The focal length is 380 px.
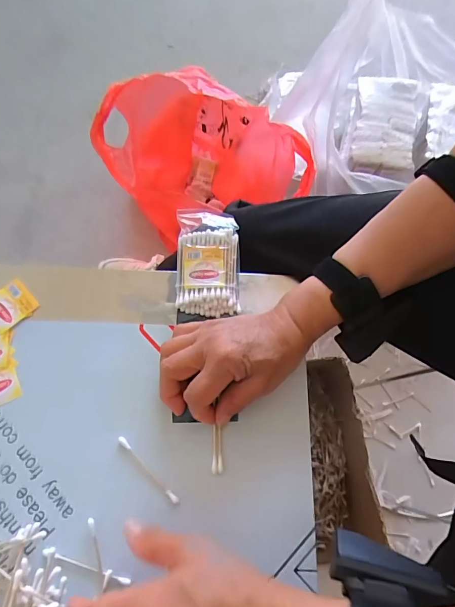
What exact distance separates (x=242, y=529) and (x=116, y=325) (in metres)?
0.21

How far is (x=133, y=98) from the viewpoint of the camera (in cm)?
75.8

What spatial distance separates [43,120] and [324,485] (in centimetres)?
109.9

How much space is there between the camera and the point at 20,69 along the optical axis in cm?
101.8

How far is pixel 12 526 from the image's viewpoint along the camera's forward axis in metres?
0.31

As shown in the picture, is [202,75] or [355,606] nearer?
[355,606]

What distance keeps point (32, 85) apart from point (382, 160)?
910 mm

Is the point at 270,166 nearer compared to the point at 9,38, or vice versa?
the point at 270,166

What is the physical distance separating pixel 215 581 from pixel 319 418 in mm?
515

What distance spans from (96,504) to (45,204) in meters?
0.84

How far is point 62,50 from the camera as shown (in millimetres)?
987

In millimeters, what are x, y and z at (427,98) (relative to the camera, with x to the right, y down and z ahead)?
(405, -415, 773)

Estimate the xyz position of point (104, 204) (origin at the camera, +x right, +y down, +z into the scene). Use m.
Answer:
(-0.304, -0.245, 0.930)

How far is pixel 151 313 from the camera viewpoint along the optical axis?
14.79 inches

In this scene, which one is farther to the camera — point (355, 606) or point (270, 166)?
point (270, 166)

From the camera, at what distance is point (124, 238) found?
3.001 ft

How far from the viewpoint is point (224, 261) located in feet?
1.23

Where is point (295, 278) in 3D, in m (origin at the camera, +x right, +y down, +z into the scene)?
(0.069, -0.025, 0.390)

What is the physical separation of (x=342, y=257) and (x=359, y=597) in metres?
0.24

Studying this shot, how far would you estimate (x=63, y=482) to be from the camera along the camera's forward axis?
32.3 cm

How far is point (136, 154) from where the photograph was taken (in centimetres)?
81.5

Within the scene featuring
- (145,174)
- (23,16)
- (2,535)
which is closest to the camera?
(2,535)

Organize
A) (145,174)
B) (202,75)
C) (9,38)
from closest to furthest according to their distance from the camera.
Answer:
(202,75), (145,174), (9,38)
